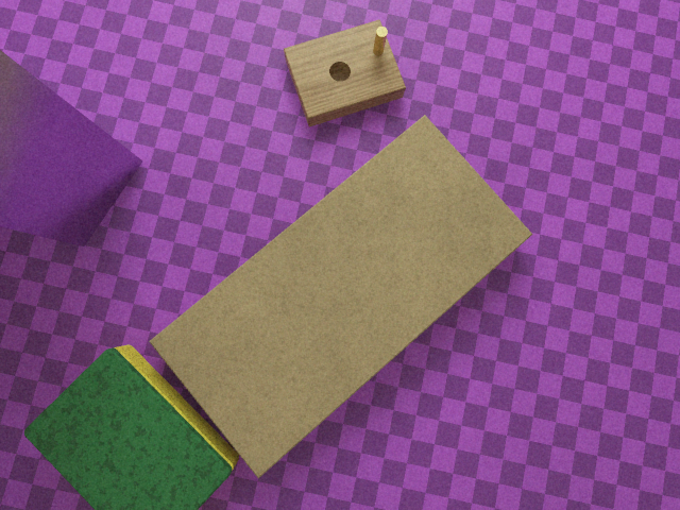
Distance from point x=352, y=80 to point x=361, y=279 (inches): 5.0
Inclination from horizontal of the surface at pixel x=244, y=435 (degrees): 0
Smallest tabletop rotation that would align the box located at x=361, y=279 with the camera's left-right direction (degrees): 40
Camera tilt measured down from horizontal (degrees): 83
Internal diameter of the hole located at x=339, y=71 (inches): 0.5
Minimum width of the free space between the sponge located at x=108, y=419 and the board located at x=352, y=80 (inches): 6.9
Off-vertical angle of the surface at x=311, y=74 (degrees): 90
